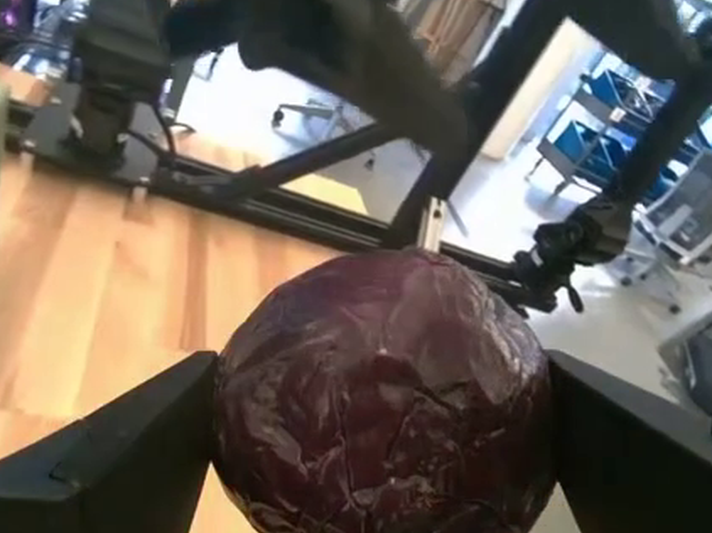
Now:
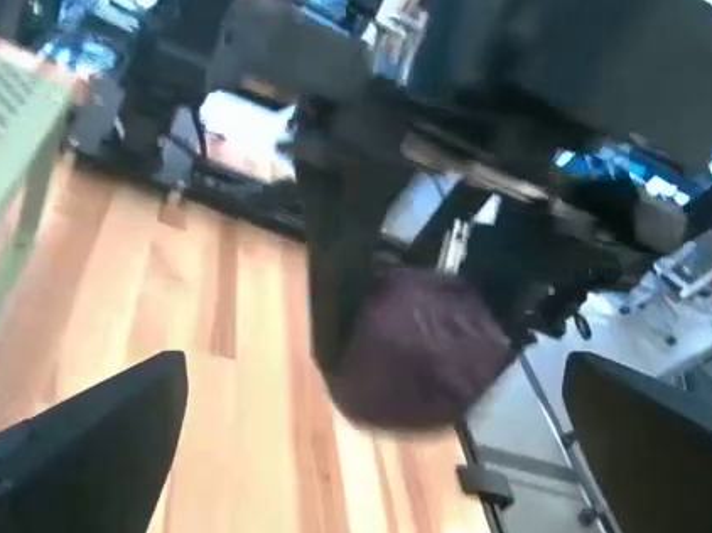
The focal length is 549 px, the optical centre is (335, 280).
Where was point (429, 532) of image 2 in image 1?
hidden
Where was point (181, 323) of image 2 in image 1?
[147, 319]
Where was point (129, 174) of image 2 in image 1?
[90, 174]
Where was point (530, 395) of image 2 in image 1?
hidden
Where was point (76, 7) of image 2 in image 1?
[51, 15]
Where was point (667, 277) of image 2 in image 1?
[666, 246]
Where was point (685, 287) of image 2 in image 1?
[685, 254]
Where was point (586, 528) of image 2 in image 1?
hidden
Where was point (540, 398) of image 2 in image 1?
hidden
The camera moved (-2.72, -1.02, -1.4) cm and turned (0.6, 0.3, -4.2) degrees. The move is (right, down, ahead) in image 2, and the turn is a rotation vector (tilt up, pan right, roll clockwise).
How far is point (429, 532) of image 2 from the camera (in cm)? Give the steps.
In image 1: hidden, so can't triangulate
Depth by eye ≈ 42.3 cm
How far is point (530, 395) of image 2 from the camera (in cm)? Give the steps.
In image 1: hidden, so can't triangulate
Depth by eye ≈ 237.3 cm
